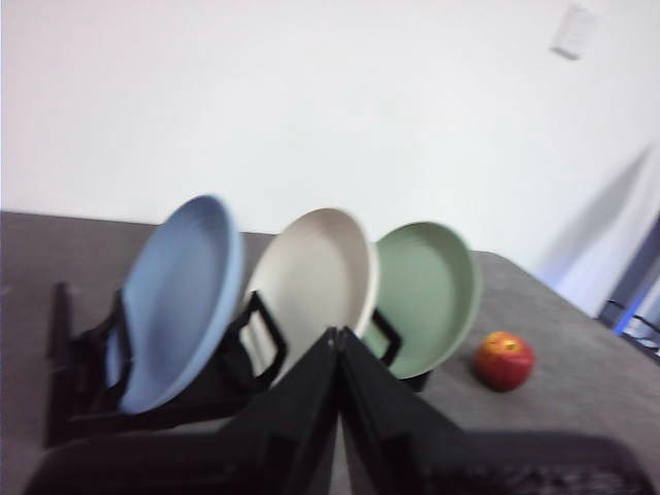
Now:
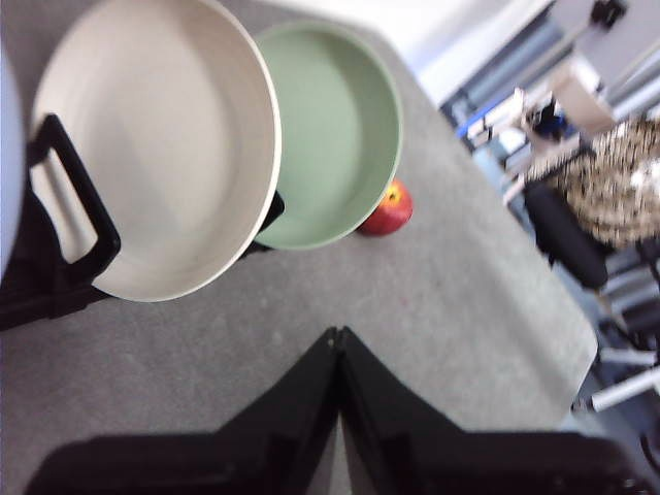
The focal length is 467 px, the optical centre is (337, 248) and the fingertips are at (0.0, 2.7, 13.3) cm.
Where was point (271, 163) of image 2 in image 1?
[367, 288]
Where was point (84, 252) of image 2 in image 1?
[267, 370]
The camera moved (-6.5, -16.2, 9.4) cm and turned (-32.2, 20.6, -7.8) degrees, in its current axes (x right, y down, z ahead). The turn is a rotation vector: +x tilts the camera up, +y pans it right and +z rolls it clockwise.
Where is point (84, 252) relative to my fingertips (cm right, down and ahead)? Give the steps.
In image 1: (267, 370)
Lens distortion: small
Corrected for the turn = (267, 370) rotated by (32.2, -20.6, 7.8) degrees = (69, 70)
Shift in y = 70 - 252 = -182 px
Pixels from centre = 70 - 248 = -178 px
Depth = (focal length * move down - pixels from centre * move ahead) / shift = (467 * (-16.2) - (-178) * 9.4) / (-182) = (-7565.4 - (-1673.2)) / (-182) = -5892.2 / (-182) = 32.4 cm
Right of the camera ~ -17.4 cm
Down from the camera ~ 0.3 cm
From the fingertips = (right, down, depth) - fingertips = (-17.4, 0.3, 32.4) - (0.0, 2.7, 13.3) = (-17.4, -2.4, 19.1) cm
Is that point where the fingertips would close? no
